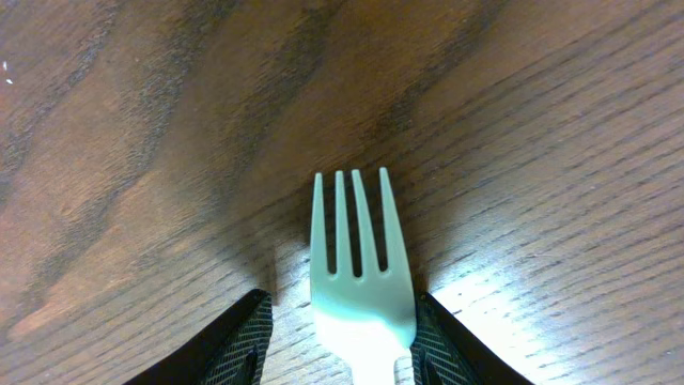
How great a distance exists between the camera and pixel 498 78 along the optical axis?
0.072 meters

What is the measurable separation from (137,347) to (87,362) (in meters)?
0.023

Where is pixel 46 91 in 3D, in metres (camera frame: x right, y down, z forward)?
(-0.071, -0.024, 0.084)

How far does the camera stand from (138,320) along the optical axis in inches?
4.33

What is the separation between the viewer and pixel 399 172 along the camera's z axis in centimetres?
8.2

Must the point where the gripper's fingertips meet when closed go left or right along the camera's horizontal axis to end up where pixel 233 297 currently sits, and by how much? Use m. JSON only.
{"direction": "left", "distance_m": 0.031}

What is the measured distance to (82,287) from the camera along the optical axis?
10.7cm

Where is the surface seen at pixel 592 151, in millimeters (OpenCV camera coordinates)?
(55, -9, 75)

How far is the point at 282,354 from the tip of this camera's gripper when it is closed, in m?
0.028

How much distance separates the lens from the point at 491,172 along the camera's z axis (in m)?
0.079

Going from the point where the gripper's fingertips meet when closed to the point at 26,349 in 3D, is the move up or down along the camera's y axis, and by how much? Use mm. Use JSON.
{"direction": "down", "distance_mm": 21}

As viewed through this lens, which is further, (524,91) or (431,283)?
(431,283)

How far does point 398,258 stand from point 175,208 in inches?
2.34

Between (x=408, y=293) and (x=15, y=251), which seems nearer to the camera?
(x=408, y=293)

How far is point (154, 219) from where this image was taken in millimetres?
94

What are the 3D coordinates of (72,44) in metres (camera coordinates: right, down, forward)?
(-0.061, -0.033, 0.078)

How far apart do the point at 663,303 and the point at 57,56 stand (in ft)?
0.523

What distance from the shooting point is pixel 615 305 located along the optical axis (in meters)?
0.089

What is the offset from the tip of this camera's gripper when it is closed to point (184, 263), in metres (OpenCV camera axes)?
(-0.044, -0.014, 0.004)

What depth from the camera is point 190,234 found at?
0.095 meters

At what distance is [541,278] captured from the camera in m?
0.088

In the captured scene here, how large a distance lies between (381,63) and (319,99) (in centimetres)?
1.5

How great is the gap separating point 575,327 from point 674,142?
0.052 meters
